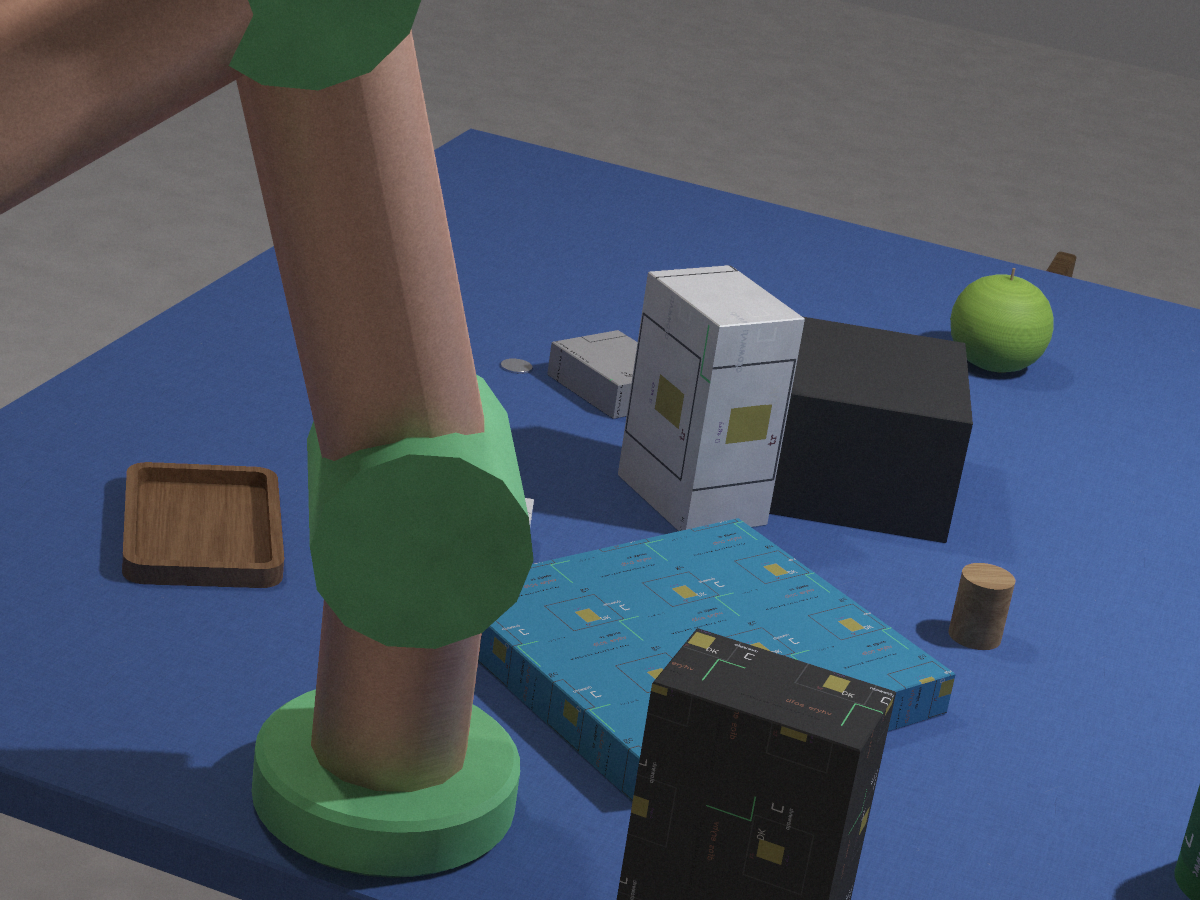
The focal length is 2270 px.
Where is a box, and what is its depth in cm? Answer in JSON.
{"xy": [709, 396], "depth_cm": 149.9}
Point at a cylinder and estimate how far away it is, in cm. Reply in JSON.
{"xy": [981, 606], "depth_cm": 144.4}
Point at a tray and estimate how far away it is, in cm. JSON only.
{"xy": [202, 526], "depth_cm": 146.4}
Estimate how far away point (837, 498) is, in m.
1.582
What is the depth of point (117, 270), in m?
3.674
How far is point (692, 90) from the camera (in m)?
5.019
